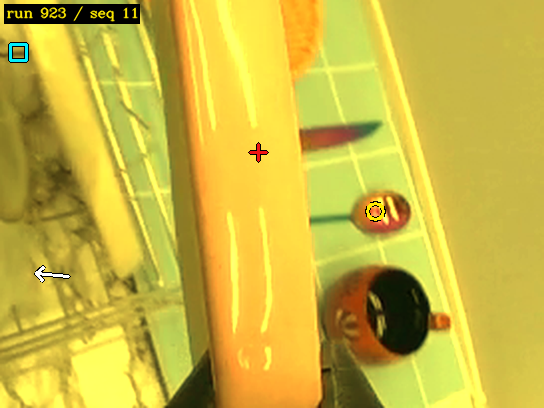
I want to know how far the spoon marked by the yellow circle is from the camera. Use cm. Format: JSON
{"answer_cm": 68.2}
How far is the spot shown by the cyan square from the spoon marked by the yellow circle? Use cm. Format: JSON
{"answer_cm": 31.5}
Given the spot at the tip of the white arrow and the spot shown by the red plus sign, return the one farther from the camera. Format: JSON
{"answer": "spot at the tip of the white arrow"}
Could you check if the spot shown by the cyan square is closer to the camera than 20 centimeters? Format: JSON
{"answer": false}
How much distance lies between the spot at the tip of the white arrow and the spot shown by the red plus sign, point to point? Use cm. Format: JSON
{"answer_cm": 44.6}
